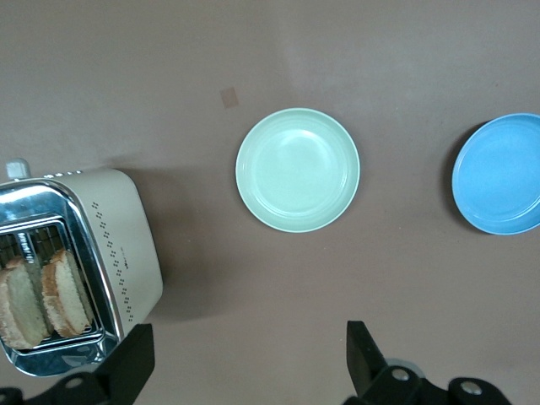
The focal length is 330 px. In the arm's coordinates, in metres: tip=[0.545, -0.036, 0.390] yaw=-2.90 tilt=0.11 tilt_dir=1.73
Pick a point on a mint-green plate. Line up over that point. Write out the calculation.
Mint-green plate: at (297, 162)
Spot straight below the gripper: (268, 196)
Offset right in the picture: about 0.049 m
Offset up in the picture: about 0.056 m
Picture right, in the arm's axes = (cos(yaw), sin(yaw)) = (cos(-2.90), sin(-2.90)) = (-0.971, -0.239)
Picture up, in the arm's axes = (-sin(yaw), cos(yaw)) = (0.239, -0.971)
Move = offset right * picture right + offset up * picture up = 0.049 * (-0.971, -0.239) + 0.056 * (0.239, -0.971) = (-0.034, -0.066) m
New position = tip + move = (0.545, -0.036) + (-0.034, -0.066) = (0.511, -0.102) m
Distance to move = sqrt((-0.034)^2 + (-0.066)^2) = 0.074 m
Lined up to begin with (within 0.02 m)? 0.074 >= 0.02, so no
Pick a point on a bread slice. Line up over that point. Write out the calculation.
Bread slice: at (66, 301)
Spot straight below the gripper: (268, 196)
Offset right in the picture: about -0.224 m
Offset up in the picture: about -0.078 m
Picture right, in the arm's axes = (cos(yaw), sin(yaw)) = (cos(-2.90), sin(-2.90)) = (-0.971, -0.239)
Picture up, in the arm's axes = (-sin(yaw), cos(yaw)) = (0.239, -0.971)
Move = offset right * picture right + offset up * picture up = -0.224 * (-0.971, -0.239) + (-0.078) * (0.239, -0.971) = (0.199, 0.129) m
New position = tip + move = (0.545, -0.036) + (0.199, 0.129) = (0.744, 0.093) m
Distance to move = sqrt(0.199^2 + 0.129^2) = 0.237 m
Lined up to begin with (within 0.02 m)? 0.237 >= 0.02, so no
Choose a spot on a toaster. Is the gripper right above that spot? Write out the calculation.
Toaster: at (85, 213)
Spot straight below the gripper: (268, 196)
Offset right in the picture: about -0.216 m
Offset up in the picture: about 0.013 m (as if seen from straight overhead; perspective puts the point's pixel below the landing spot)
Picture right, in the arm's axes = (cos(yaw), sin(yaw)) = (cos(-2.90), sin(-2.90)) = (-0.971, -0.239)
Picture up, in the arm's axes = (-sin(yaw), cos(yaw)) = (0.239, -0.971)
Move = offset right * picture right + offset up * picture up = -0.216 * (-0.971, -0.239) + 0.013 * (0.239, -0.971) = (0.213, 0.039) m
New position = tip + move = (0.545, -0.036) + (0.213, 0.039) = (0.758, 0.003) m
Distance to move = sqrt(0.213^2 + 0.039^2) = 0.217 m
Lined up (within 0.02 m)? 0.217 >= 0.02, so no
